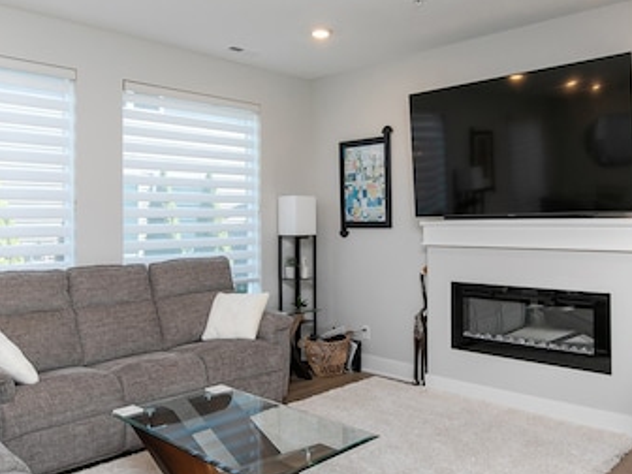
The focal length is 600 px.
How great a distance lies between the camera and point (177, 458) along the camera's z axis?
239 cm

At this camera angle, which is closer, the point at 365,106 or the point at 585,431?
the point at 585,431

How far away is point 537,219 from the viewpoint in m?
3.91

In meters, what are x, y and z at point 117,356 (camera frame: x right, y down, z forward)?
(-1.21, 0.74, 3.80)

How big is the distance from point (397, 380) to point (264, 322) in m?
1.32

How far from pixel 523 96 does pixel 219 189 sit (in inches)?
96.6

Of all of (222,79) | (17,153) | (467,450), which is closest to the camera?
(467,450)

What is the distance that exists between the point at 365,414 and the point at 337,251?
184cm

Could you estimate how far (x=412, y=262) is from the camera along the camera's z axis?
15.8 ft

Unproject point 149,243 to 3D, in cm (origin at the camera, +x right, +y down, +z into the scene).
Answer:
(-121, 5, 455)

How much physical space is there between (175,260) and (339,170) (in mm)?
1718

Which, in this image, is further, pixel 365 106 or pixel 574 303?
pixel 365 106

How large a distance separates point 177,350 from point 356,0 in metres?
2.41

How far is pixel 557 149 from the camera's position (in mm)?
3686

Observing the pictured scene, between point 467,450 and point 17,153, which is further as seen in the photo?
point 17,153

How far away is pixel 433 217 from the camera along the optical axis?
456cm

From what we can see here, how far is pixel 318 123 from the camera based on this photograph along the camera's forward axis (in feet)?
18.3

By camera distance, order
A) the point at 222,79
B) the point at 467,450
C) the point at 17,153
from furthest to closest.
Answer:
the point at 222,79 > the point at 17,153 > the point at 467,450

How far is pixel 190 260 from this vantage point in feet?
14.7

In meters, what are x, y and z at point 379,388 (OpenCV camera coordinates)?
(0.48, 1.14, 4.50)

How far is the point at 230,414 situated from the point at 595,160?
2.54m

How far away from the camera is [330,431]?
2.43m

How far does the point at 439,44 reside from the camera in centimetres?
449
